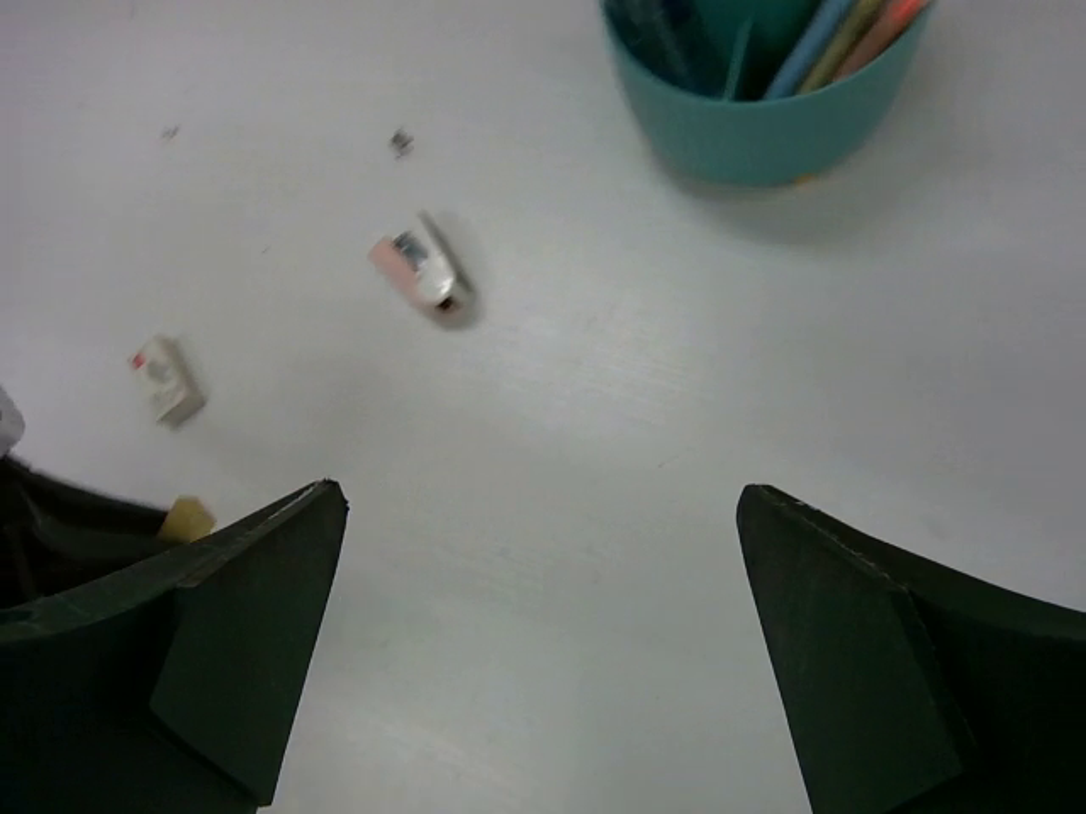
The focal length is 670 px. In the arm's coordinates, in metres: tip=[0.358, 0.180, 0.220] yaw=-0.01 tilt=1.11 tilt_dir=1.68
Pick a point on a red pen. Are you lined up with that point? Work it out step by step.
Red pen: at (866, 51)
Where the gripper would land if lowered straight down: (637, 537)
Error right in the picture ≈ 0.115 m
Error up in the picture ≈ 0.198 m
Picture right, in the arm's axes = (cos(yaw), sin(yaw)) = (cos(-0.01), sin(-0.01)) = (1.000, -0.010)
Picture up, in the arm's axes = (-sin(yaw), cos(yaw)) = (0.010, 1.000)
Move = error right · picture right + error up · picture up = 0.115 · (1.000, -0.010) + 0.198 · (0.010, 1.000) = (0.117, 0.197) m
Goal = tip + move = (0.358, 0.180) + (0.117, 0.197) = (0.475, 0.377) m
Length of the move = √(0.117² + 0.197²) = 0.229 m
Lined up (within 0.02 m)? 0.229 ≥ 0.02, so no
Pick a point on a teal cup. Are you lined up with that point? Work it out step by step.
Teal cup: at (730, 136)
Where the gripper would land if lowered straight down: (637, 537)
Error right in the picture ≈ 0.057 m
Error up in the picture ≈ 0.173 m
Picture right, in the arm's axes = (cos(yaw), sin(yaw)) = (cos(-0.01), sin(-0.01)) = (1.000, -0.010)
Picture up, in the arm's axes = (-sin(yaw), cos(yaw)) = (0.010, 1.000)
Move = error right · picture right + error up · picture up = 0.057 · (1.000, -0.010) + 0.173 · (0.010, 1.000) = (0.059, 0.172) m
Goal = tip + move = (0.358, 0.180) + (0.059, 0.172) = (0.417, 0.352) m
Length of the move = √(0.059² + 0.172²) = 0.182 m
Lined up (within 0.02 m)? 0.182 ≥ 0.02, so no
